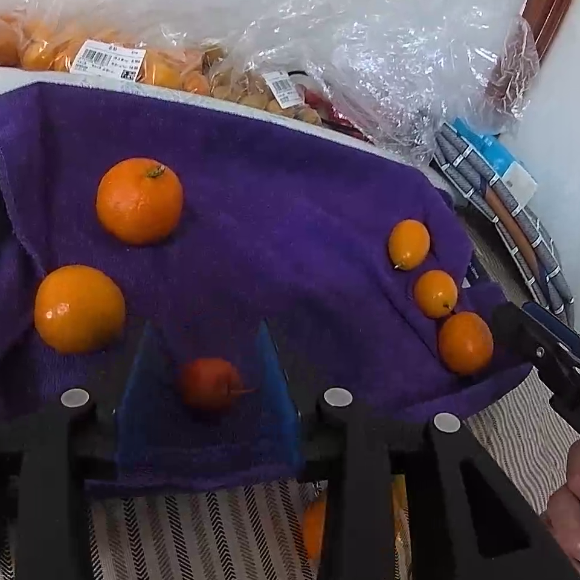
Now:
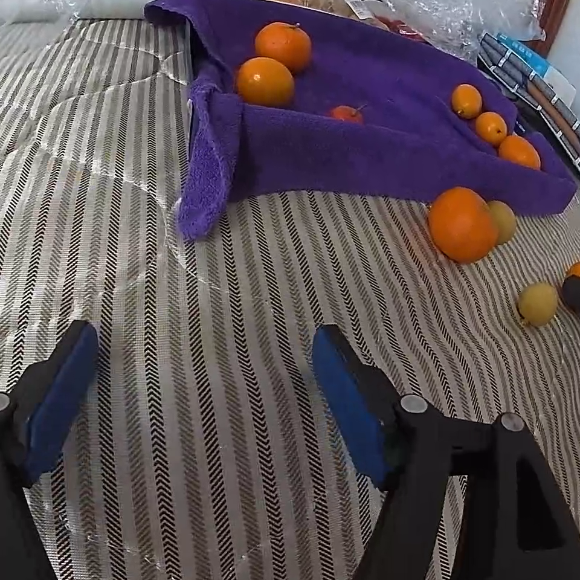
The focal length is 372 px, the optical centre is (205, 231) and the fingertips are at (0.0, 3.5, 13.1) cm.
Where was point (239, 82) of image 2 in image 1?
[37, 309]
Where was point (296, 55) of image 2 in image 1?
[156, 218]
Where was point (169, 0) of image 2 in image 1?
out of view
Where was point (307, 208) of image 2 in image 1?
[121, 530]
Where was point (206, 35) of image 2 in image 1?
[20, 191]
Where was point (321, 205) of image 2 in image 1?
[141, 522]
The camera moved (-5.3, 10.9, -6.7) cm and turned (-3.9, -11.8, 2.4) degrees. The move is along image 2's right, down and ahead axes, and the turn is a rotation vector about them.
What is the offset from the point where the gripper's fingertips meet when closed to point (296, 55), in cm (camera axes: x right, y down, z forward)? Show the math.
Same point in image 1: (156, 218)
Lens distortion: too large to triangulate
Estimated depth: about 23.6 cm
Right of the camera: about 6.4 cm
Down from the camera: about -12.4 cm
Offset = (right, down, depth) - fingertips = (6.4, -12.4, 23.6) - (0.0, 3.5, 13.1) = (6.4, -15.9, 10.5) cm
Between the fingers? no
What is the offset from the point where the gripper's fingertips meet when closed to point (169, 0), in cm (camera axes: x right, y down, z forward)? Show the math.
Same point in image 1: out of view, so can't triangulate
Estimated depth: about 25.2 cm
Right of the camera: about -2.9 cm
Down from the camera: about -18.3 cm
Offset = (right, down, depth) - fingertips = (-2.9, -18.3, 25.2) - (0.0, 3.5, 13.1) = (-2.9, -21.8, 12.1) cm
Between the fingers? no
